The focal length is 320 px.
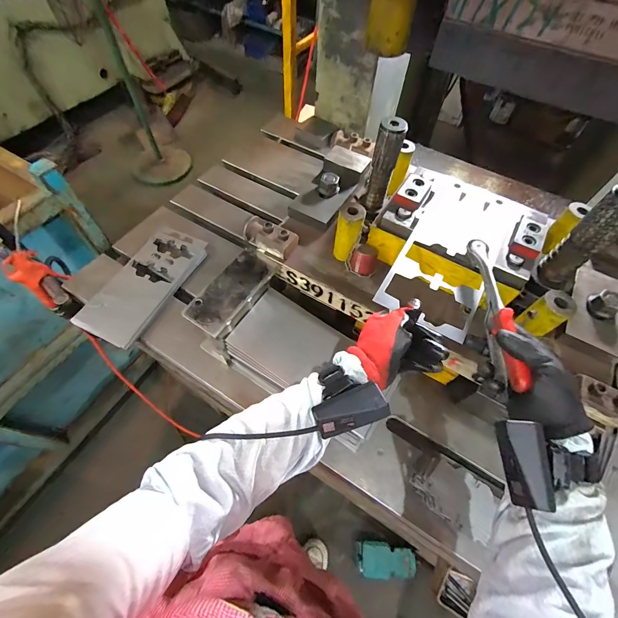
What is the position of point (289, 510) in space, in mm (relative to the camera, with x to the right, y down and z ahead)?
(-81, 817, 1294)

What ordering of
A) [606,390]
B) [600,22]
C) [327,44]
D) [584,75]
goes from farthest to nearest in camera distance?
[327,44], [606,390], [584,75], [600,22]

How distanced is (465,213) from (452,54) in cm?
24.6

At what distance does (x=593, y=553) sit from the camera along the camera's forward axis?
0.26 meters

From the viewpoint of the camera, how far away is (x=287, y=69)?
1.05m

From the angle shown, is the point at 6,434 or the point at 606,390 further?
the point at 6,434

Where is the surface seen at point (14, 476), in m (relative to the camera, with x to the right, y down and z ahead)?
(-1.069, 0.609, 1.161)

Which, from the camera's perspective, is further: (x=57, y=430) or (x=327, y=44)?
(x=57, y=430)

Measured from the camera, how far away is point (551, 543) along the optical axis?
267 millimetres

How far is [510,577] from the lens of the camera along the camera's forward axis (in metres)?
0.28

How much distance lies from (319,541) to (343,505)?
0.15 m

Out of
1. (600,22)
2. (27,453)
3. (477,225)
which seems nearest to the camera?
(600,22)

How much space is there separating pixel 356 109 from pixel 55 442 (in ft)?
5.17

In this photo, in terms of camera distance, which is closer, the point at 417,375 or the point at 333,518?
the point at 417,375

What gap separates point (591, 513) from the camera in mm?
268

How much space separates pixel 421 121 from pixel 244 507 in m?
2.12

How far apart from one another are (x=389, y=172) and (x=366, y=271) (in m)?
0.16

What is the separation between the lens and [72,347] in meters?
1.07

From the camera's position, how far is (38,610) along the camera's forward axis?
17.9cm

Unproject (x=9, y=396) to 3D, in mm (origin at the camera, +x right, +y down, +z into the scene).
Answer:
(-900, 262, 959)

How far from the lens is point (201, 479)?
0.972ft

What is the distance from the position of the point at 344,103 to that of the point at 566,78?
738 millimetres

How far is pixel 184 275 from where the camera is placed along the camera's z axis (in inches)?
26.20
